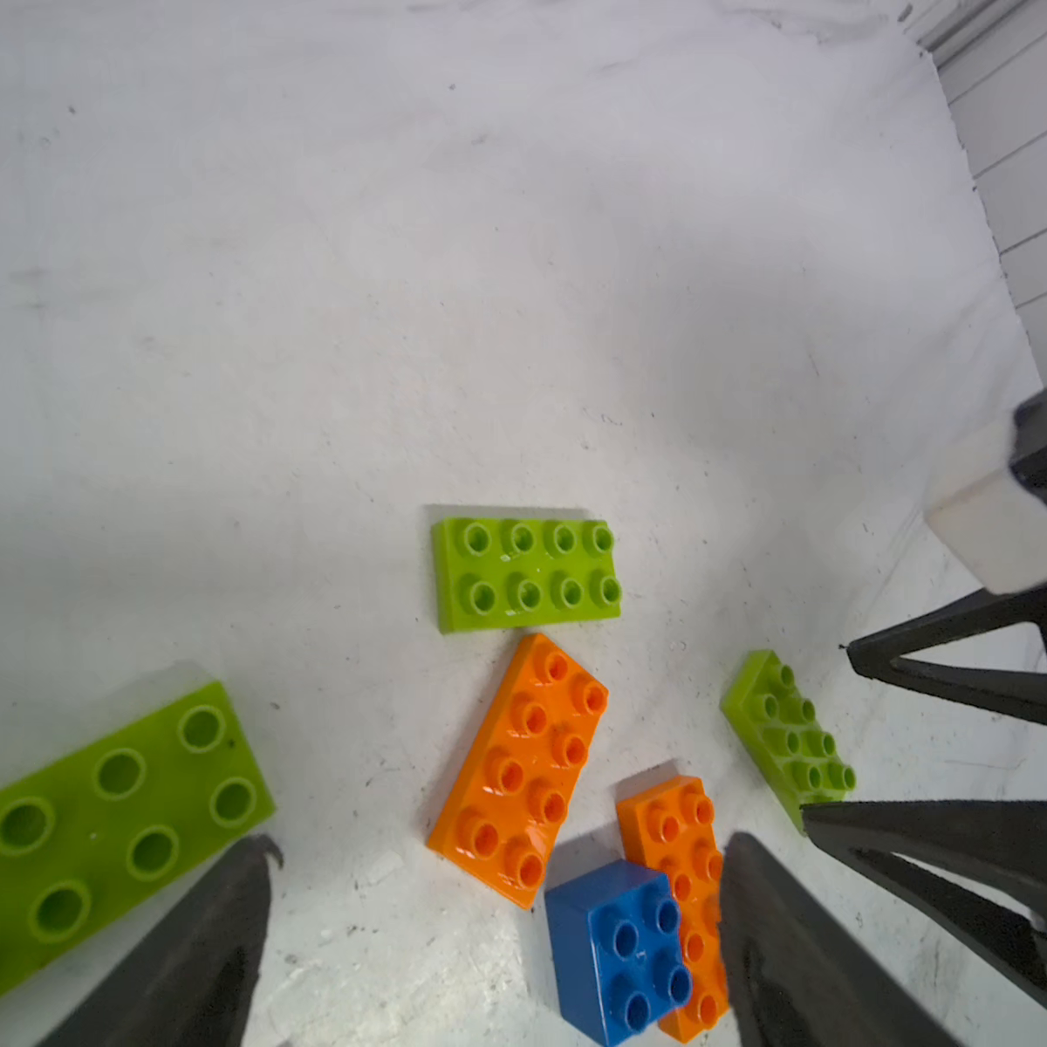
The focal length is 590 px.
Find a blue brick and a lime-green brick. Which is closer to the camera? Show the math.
Blue brick: pixel (614, 918), depth ~ 15.3 cm
Lime-green brick: pixel (32, 866), depth ~ 10.7 cm
Comparison: 10.7 < 15.3
Answer: lime-green brick
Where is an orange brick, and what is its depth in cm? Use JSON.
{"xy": [509, 797], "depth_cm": 15.8}
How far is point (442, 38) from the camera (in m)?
0.226
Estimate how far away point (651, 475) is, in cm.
22.8
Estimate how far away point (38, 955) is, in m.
0.105
